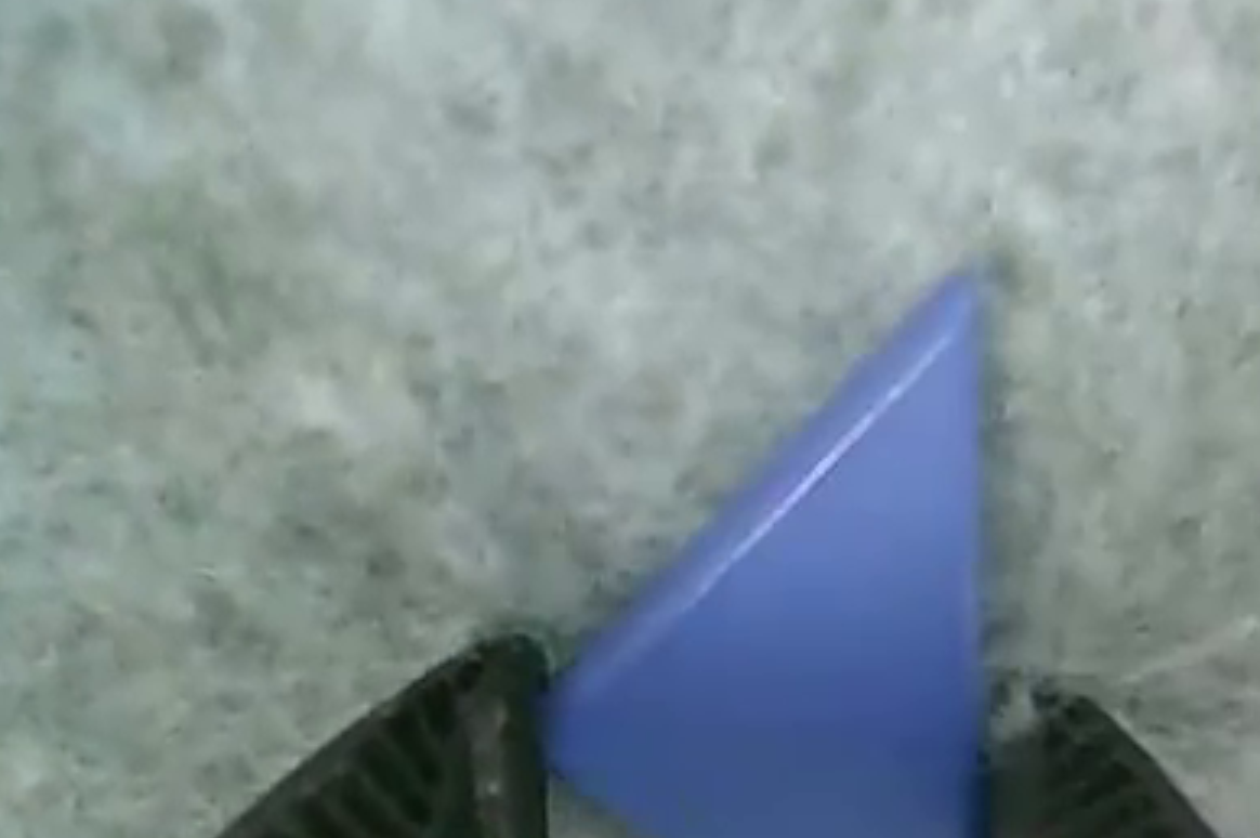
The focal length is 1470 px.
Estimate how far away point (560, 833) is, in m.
0.135
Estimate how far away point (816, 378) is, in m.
0.126
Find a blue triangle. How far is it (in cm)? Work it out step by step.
Pixel: (774, 716)
Opposite edges: (566, 677), (979, 677)
Span in the image = 979 - 566 = 413 px
Real span: about 3.6 cm
Depth = focal length * real span / span in the image = 1470 * 3.6 / 413 = 12.8 cm
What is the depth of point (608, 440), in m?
0.126
